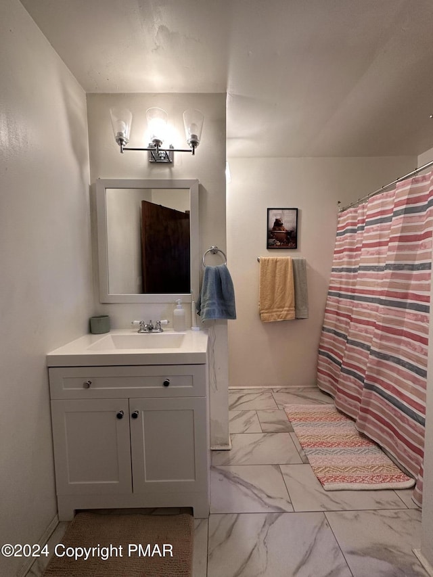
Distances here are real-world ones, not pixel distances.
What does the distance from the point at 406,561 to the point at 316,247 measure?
81.5 inches

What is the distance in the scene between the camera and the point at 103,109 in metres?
1.54

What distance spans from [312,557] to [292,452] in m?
0.60

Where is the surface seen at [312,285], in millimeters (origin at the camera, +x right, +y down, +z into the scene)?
(946, -33, 2418)

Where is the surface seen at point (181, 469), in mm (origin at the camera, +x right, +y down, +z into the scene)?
(-165, 854, 1156)

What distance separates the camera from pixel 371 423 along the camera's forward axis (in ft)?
5.49

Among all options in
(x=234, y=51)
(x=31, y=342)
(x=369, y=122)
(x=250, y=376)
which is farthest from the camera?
(x=250, y=376)

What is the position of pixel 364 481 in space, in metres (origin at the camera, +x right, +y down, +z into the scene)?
(0.83, 1.08, 1.37)

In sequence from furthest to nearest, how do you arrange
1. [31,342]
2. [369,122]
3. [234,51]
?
[369,122] > [234,51] > [31,342]

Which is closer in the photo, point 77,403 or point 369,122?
point 77,403

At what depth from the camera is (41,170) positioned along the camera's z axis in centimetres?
110

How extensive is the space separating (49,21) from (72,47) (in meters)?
0.13

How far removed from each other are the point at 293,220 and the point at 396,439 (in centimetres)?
184

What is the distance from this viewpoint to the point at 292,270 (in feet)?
7.63

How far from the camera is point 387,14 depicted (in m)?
1.04

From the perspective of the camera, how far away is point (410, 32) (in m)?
1.12

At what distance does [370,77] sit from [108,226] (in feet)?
5.78

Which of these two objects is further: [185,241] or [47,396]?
[185,241]

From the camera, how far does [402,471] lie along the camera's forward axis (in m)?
1.44

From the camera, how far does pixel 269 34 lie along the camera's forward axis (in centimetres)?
113

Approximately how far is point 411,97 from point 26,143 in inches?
84.6

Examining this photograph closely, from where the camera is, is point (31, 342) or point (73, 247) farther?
point (73, 247)

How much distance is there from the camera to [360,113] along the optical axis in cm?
170
